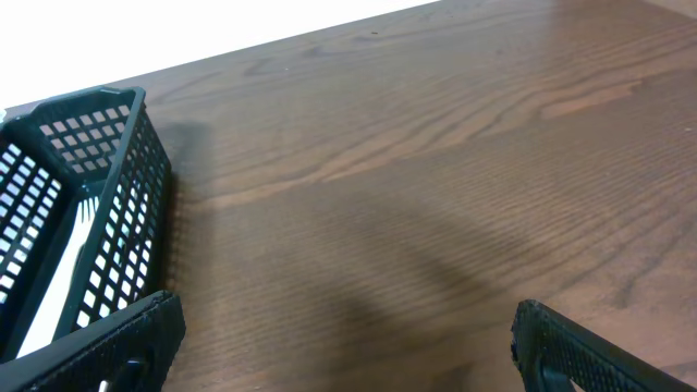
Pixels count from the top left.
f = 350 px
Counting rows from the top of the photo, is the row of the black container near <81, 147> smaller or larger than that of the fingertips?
smaller
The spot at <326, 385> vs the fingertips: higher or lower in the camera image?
lower
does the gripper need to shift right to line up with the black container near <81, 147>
no
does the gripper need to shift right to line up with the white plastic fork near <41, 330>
no
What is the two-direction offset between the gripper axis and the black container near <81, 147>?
left by 10 in; down by 1 in
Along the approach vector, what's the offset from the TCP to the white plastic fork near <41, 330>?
roughly 5 in
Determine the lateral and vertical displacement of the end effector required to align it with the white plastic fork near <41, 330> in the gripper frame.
left by 9 in; down by 5 in
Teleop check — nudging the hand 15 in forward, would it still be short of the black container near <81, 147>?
no
